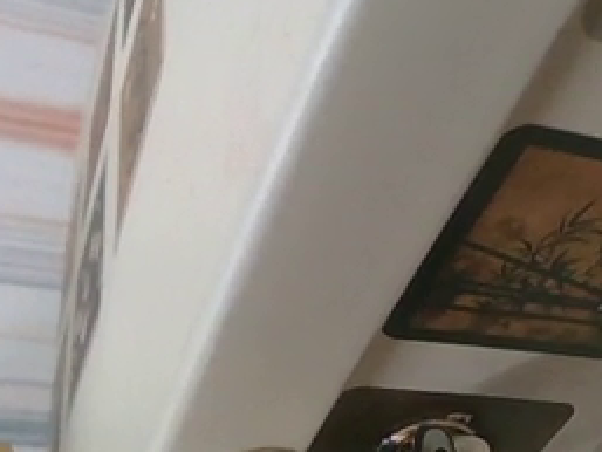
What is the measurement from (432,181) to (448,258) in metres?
0.011

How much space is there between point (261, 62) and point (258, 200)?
0.013m

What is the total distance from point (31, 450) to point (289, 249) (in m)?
0.689

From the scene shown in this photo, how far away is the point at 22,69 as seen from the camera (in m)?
0.738

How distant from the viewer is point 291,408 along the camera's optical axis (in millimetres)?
90

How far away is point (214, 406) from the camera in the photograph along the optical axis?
0.290 feet

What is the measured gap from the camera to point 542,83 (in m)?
0.066

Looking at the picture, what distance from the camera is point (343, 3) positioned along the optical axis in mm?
60

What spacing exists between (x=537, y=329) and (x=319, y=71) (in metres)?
0.039

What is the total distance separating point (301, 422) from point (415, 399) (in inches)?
0.48

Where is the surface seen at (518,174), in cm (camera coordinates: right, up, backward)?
(1.8, 0.4, -7.3)

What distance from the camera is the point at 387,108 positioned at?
6.5 cm

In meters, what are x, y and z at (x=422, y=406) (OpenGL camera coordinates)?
(0.013, -0.019, -0.096)

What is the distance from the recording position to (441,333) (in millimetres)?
87

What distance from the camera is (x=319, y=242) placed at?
0.243ft

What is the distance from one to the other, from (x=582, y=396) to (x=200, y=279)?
1.77 inches

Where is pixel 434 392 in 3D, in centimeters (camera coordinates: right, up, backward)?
(1.4, -1.7, -9.4)

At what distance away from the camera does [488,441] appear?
10.4cm
